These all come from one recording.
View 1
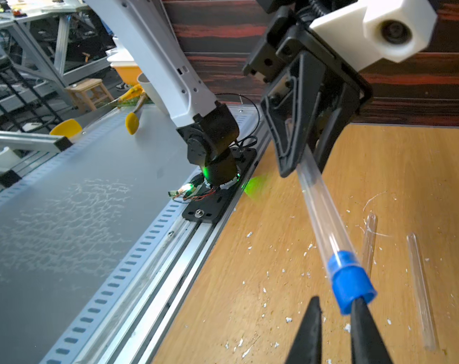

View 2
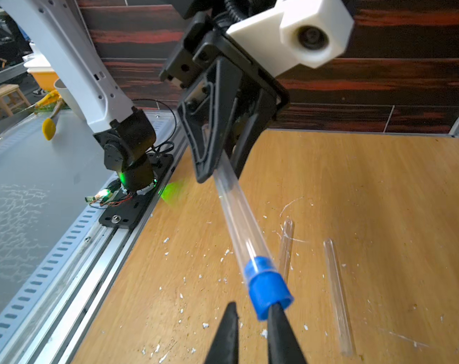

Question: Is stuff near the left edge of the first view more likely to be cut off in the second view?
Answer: yes

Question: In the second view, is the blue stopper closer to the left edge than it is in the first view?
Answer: yes

